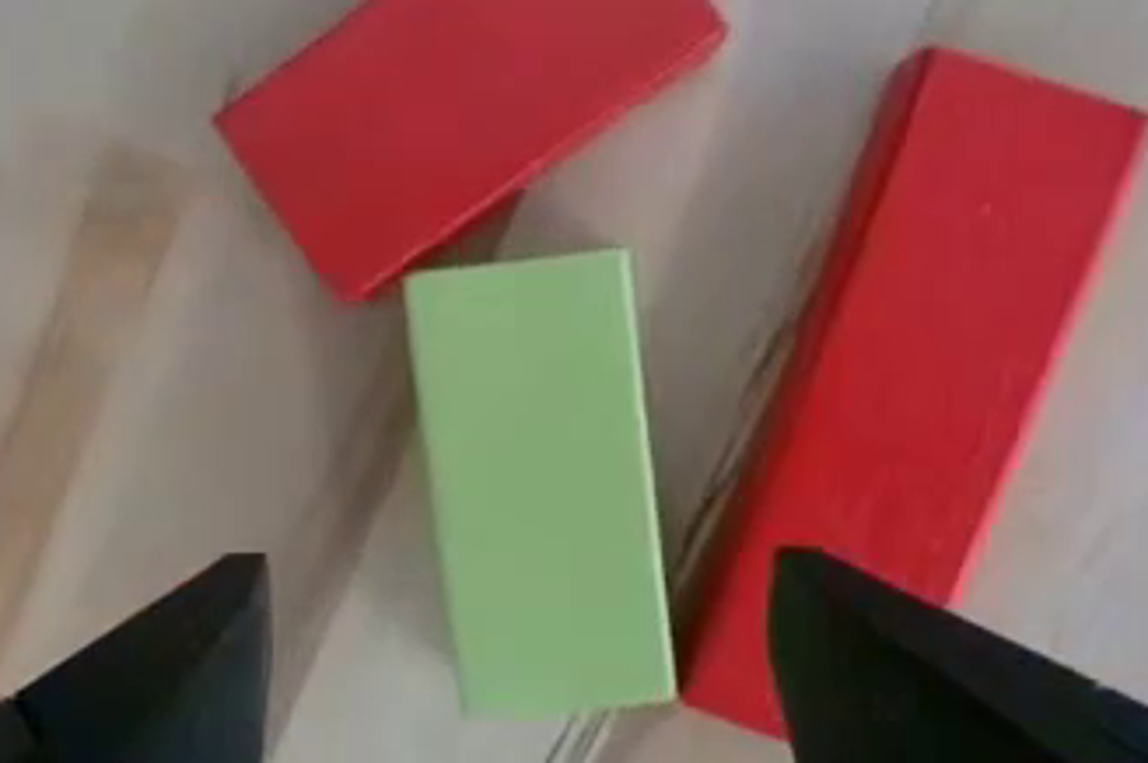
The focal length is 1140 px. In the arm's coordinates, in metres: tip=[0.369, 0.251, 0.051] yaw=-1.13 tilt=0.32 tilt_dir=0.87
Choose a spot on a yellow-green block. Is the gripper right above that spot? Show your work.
Yellow-green block: pixel (523, 327)
Going straight down, the gripper lands at: (548, 518)
Error right in the picture ≈ -0.004 m
Error up in the picture ≈ 0.025 m
Picture right, in the arm's axes = (cos(yaw), sin(yaw)) = (cos(-1.13), sin(-1.13)) = (0.427, -0.904)
Picture up, in the arm's axes = (-sin(yaw), cos(yaw)) = (0.904, 0.427)
Move = error right × picture right + error up × picture up = -0.004 × (0.427, -0.904) + 0.025 × (0.904, 0.427) = (0.021, 0.014) m
Target = tip + move = (0.369, 0.251) + (0.021, 0.014) = (0.390, 0.265) m
Distance to move = √(0.021² + 0.014²) = 0.025 m
Lined up (within 0.02 m)? 0.025 ≥ 0.02, so no
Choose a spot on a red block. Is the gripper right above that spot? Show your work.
Red block: pixel (547, 15)
Going straight down, the gripper lands at: (548, 518)
Error right in the picture ≈ 0.000 m
Error up in the picture ≈ 0.065 m
Picture right, in the arm's axes = (cos(yaw), sin(yaw)) = (cos(-1.13), sin(-1.13)) = (0.427, -0.904)
Picture up, in the arm's axes = (-sin(yaw), cos(yaw)) = (0.904, 0.427)
Move = error right × picture right + error up × picture up = 0.000 × (0.427, -0.904) + 0.065 × (0.904, 0.427) = (0.059, 0.028) m
Target = tip + move = (0.369, 0.251) + (0.059, 0.028) = (0.428, 0.279) m
Distance to move = √(0.059² + 0.028²) = 0.065 m
Lined up (within 0.02 m)? 0.065 ≥ 0.02, so no
